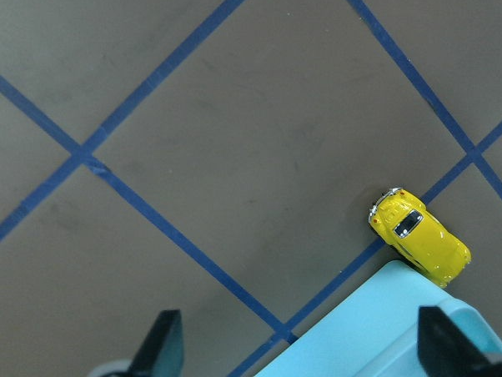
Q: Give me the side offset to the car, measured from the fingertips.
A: 0.099 m right
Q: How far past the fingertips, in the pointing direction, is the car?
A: 0.165 m
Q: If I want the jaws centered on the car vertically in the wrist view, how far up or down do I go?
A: 0.008 m up
